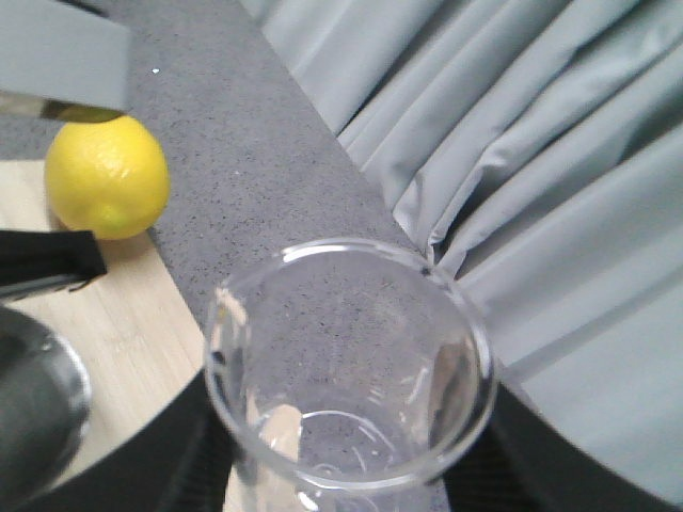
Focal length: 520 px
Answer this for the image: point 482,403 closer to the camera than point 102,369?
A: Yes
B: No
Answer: A
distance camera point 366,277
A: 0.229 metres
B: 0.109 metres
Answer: B
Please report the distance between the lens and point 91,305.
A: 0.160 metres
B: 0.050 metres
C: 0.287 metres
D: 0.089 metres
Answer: C
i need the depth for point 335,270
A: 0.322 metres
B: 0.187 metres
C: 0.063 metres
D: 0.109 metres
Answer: D
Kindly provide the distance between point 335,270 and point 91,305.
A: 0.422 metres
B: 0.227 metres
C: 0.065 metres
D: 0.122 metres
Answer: B
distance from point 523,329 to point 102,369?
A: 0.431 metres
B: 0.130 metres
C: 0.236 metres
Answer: A
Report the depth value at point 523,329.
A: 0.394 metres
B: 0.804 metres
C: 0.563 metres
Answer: C
